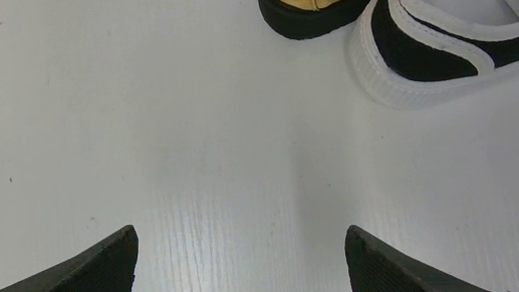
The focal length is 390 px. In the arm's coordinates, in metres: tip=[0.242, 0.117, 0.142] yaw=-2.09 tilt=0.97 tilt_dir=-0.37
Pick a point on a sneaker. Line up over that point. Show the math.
Sneaker: pixel (434, 47)
Spot straight below the gripper: (280, 224)
Offset right in the picture ≈ 0.088 m
Offset up in the picture ≈ 0.092 m
Picture right, in the arm's axes = (cos(yaw), sin(yaw)) = (cos(-2.09), sin(-2.09)) = (-0.496, -0.868)
Picture up, in the arm's axes = (-sin(yaw), cos(yaw)) = (0.868, -0.496)
Move = offset right * picture right + offset up * picture up = 0.088 * (-0.496, -0.868) + 0.092 * (0.868, -0.496) = (0.036, -0.122) m
Target = tip + move = (0.242, 0.117) + (0.036, -0.122) = (0.278, -0.005) m
Distance to move = sqrt(0.036^2 + (-0.122)^2) = 0.127 m
Already lined up (within 0.02 m)? 0.127 >= 0.02, so no
